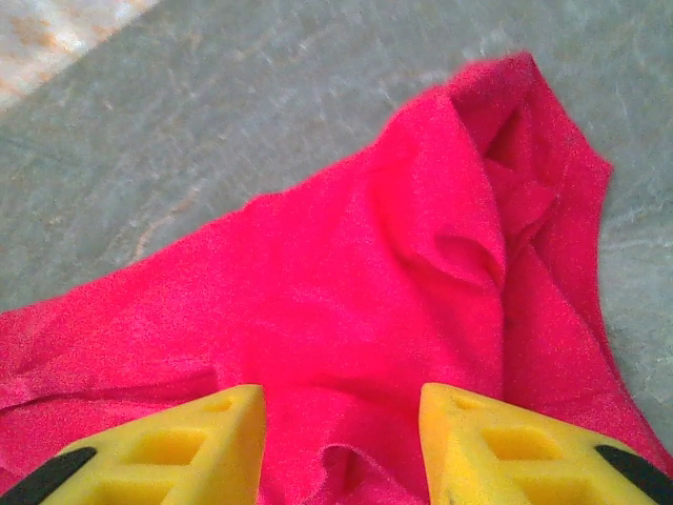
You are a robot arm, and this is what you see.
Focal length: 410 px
I'd like the distance from the camera to the red cloth at (368, 274).
A) 0.211 m
B) 0.123 m
Answer: A
Going by depth from the camera, is the surface at (119, 283) the nearer one relative to the surface at (589, 144)?
A) Yes
B) No
Answer: B
Checking: how far is the surface at (341, 437) from my camera right now?
A) 0.107 m
B) 0.340 m
C) 0.191 m
Answer: C
how far away is the surface at (415, 235) from the camera in this shot
A) 0.412 m
B) 0.188 m
C) 0.086 m
Answer: B
